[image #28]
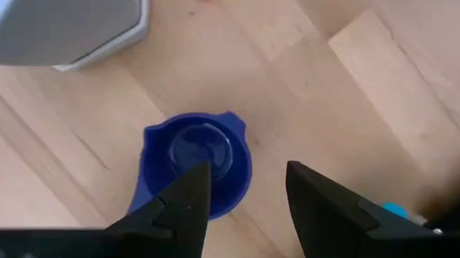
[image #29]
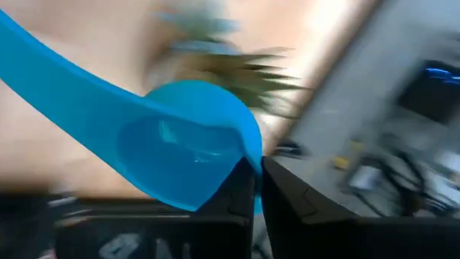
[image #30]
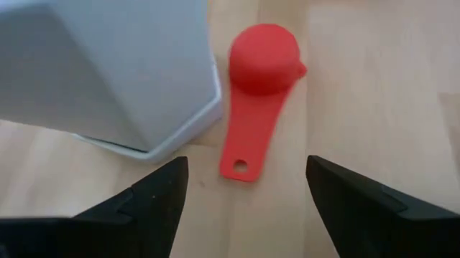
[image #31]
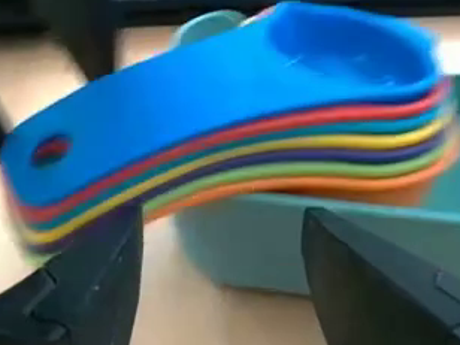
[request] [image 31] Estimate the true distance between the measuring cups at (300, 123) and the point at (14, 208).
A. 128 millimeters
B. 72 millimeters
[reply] B.
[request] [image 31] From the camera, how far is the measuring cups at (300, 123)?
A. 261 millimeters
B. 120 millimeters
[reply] B.
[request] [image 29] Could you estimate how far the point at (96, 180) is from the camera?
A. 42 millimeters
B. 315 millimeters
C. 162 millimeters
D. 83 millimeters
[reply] B.
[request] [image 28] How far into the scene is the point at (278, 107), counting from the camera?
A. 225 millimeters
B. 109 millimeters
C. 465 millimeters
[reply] A.
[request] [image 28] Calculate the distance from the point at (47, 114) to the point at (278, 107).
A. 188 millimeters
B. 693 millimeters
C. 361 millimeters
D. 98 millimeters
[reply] A.
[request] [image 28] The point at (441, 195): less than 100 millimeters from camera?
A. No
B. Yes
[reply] A.
